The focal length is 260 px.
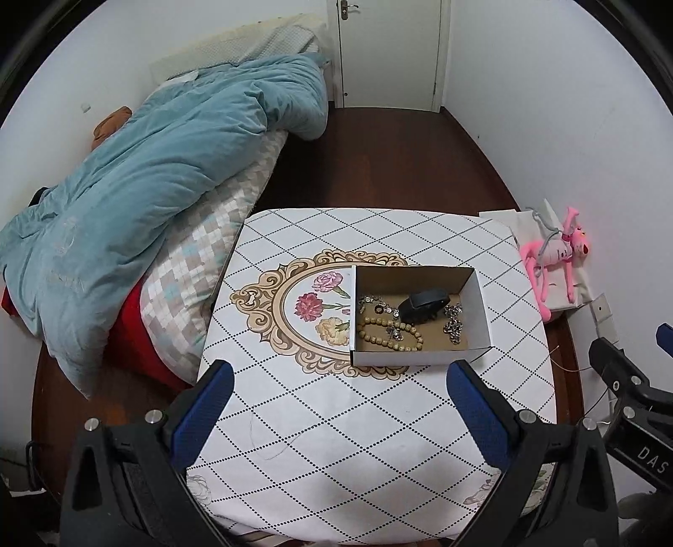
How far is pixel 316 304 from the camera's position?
39.5cm

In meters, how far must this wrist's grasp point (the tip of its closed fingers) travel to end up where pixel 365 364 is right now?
0.21

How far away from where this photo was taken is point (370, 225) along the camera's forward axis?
1.564 ft

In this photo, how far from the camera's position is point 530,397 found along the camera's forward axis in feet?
0.94

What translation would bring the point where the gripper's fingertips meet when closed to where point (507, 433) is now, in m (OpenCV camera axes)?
(0.053, 0.011, -0.073)

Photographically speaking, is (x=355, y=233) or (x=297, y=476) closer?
(x=297, y=476)

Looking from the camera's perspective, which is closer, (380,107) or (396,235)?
(396,235)

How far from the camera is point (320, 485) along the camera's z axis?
0.26m

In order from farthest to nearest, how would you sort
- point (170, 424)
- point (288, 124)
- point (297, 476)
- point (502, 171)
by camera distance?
point (502, 171), point (288, 124), point (297, 476), point (170, 424)

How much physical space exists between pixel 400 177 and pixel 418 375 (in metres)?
1.20

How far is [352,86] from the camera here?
1.69 m

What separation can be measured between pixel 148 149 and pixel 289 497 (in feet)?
2.16

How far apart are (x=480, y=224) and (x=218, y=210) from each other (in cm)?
55.5

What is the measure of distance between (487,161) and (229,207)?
4.903 ft

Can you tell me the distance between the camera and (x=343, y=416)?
30.7 centimetres

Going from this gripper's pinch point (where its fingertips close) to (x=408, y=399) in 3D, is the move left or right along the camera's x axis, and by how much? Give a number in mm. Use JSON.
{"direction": "right", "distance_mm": 93}

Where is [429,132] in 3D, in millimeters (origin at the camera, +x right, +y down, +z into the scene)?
(676, -1145, 1592)

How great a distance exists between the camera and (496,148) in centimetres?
112.8

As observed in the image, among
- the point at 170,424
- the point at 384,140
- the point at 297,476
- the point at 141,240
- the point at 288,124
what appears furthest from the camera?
the point at 384,140

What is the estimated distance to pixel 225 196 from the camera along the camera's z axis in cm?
52.6

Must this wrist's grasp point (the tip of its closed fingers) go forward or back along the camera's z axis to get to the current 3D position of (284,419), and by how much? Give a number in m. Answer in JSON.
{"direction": "forward", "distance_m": 0.176}

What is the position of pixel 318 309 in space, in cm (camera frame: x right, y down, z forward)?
(-3.1, 3.5, 39.0)

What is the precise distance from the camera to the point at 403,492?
0.803 ft

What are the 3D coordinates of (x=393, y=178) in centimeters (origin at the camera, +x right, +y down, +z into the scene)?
(29.2, -57.0, 126.5)

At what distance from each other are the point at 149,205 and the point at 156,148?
0.494ft

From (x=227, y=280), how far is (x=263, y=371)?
180 millimetres

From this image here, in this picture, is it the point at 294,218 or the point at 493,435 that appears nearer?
the point at 493,435
